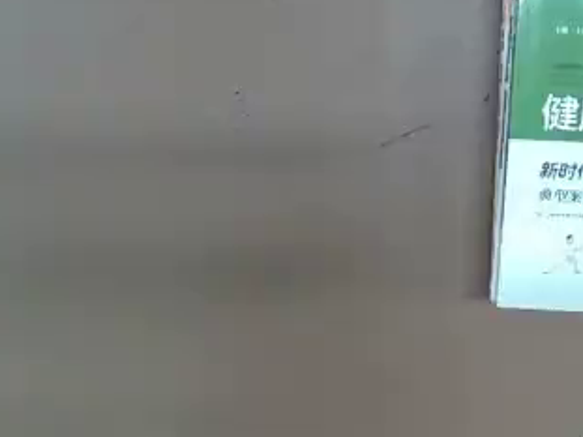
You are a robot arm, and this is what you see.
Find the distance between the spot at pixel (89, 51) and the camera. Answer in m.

Approximately 0.582 m.

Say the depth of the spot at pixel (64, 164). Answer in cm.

60.3 cm, roughly.

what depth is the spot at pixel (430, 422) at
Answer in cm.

It's about 59.7 cm away.

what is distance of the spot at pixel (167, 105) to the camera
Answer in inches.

Close to 22.8 in.

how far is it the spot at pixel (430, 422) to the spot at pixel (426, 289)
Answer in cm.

Close to 11.4 cm.

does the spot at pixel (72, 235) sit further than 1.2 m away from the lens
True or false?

False.

